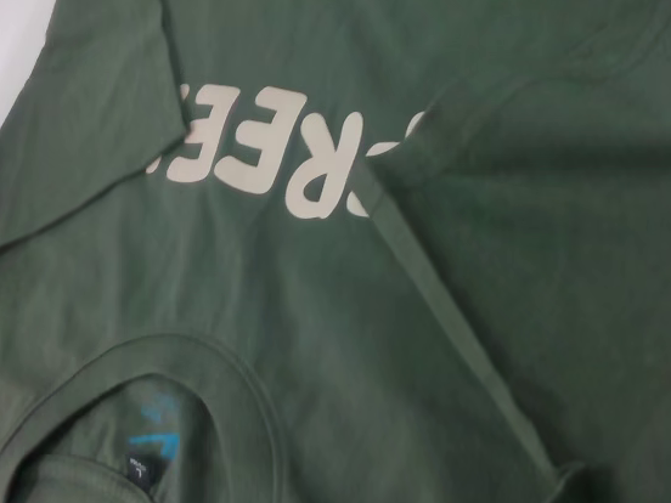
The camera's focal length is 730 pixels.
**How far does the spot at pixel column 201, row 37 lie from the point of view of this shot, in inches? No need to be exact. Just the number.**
16

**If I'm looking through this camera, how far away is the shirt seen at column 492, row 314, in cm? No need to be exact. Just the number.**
26

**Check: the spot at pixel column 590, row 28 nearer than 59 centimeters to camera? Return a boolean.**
True

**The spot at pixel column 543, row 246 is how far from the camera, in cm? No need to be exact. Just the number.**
26

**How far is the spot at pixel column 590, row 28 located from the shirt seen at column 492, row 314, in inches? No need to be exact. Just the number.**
5

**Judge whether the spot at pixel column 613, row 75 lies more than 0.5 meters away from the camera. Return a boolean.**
False

